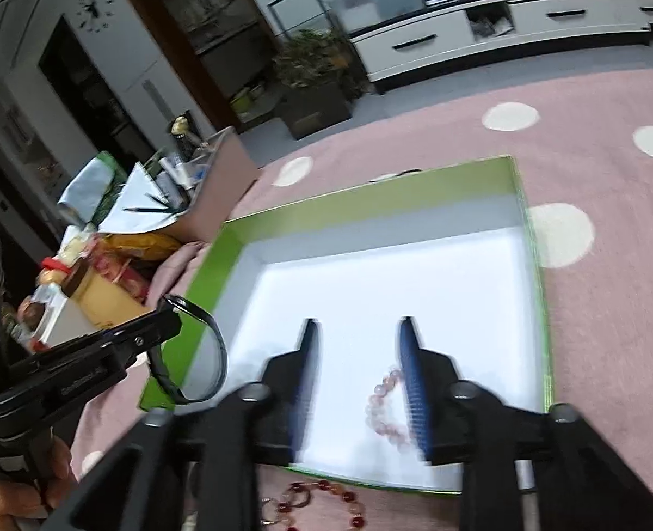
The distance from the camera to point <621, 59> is 34.9 in.
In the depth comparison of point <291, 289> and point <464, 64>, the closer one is point <291, 289>.
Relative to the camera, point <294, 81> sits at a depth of 69.2 in.
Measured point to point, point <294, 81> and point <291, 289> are 71.3 in apart.
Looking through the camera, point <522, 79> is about 45.1 in away.
